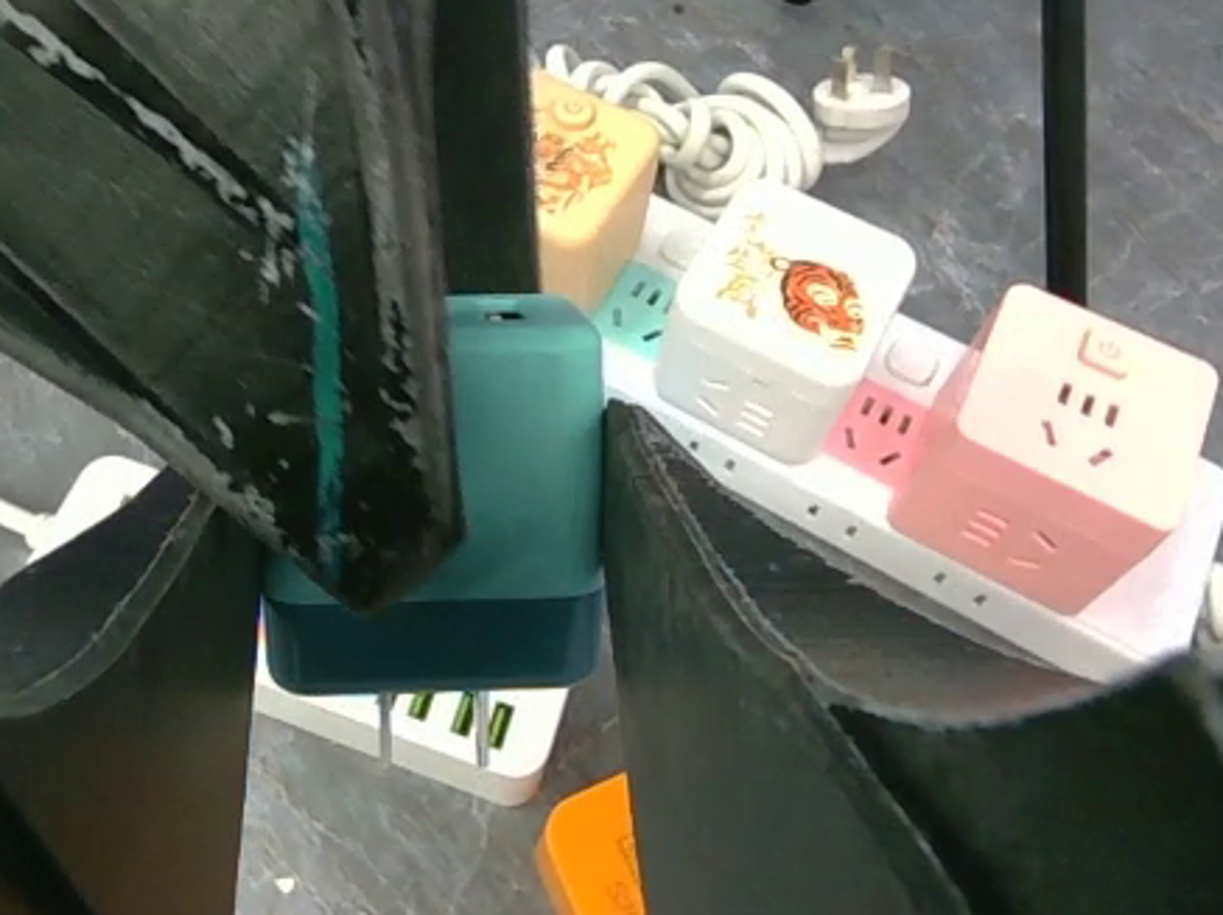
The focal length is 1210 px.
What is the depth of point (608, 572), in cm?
14.0
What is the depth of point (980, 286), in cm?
45.4
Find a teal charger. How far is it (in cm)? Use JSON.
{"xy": [502, 625], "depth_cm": 14.3}
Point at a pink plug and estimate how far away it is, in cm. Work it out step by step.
Pixel: (1045, 496)
Endpoints: (1001, 581), (1120, 327)
Span in pixels = sqrt((1120 - 1001)^2 + (581 - 327)^2) = 280 px
Actual span ≈ 7.9 cm
Depth = focal length * actual span / span in pixels = 1210 * 7.9 / 280 = 34.1 cm
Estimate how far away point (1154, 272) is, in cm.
46.0
